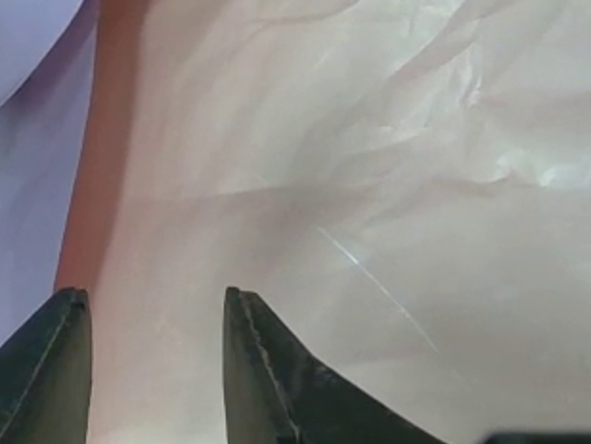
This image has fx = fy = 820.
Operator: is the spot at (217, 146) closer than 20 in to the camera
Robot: Yep.
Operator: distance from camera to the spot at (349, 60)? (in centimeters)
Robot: That's 22.2 cm.
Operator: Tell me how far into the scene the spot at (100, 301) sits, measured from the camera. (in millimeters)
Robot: The depth is 258 mm.
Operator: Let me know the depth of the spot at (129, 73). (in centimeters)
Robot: Roughly 25.0 cm from the viewpoint.
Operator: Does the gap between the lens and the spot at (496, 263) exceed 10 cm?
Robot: Yep.
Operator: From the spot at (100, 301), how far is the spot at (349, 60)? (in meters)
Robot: Around 0.109 m.
